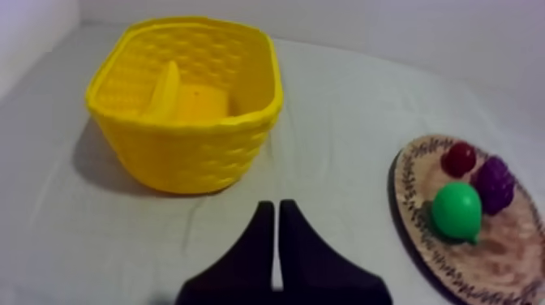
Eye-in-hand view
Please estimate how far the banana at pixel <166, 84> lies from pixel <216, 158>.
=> Going straight from the banana at pixel <166, 84> to pixel <216, 158> covers 20.9 cm.
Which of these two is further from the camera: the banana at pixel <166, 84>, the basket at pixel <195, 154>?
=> Of the banana at pixel <166, 84> and the basket at pixel <195, 154>, the more remote from the camera is the banana.
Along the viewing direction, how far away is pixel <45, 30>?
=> In camera coordinates, pixel <45, 30> has a depth of 47.9 cm.
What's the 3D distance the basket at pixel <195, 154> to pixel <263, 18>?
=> The segment joining the basket at pixel <195, 154> and pixel <263, 18> has a length of 45.8 cm.
